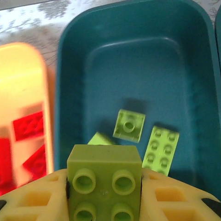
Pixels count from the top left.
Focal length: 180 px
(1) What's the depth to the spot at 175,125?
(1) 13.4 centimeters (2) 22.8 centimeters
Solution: 2
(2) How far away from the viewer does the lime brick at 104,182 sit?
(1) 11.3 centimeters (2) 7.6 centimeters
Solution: 2
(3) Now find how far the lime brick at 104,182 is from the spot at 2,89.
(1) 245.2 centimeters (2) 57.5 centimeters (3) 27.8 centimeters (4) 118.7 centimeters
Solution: 3
